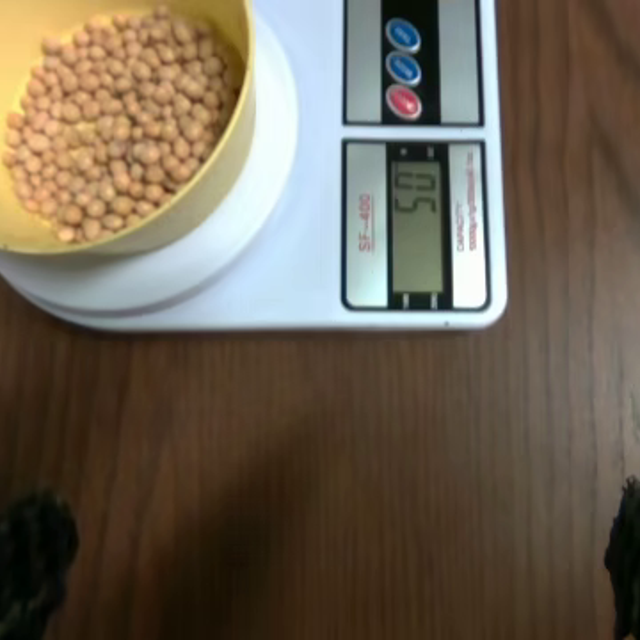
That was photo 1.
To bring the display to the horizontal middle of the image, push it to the left.
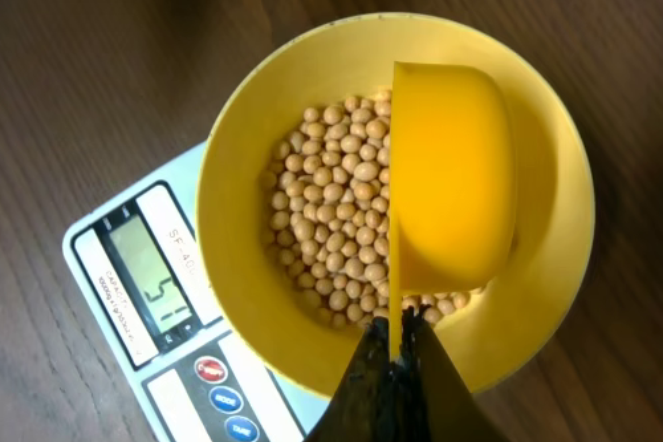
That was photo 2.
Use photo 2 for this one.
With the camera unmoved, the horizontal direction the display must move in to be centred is right.
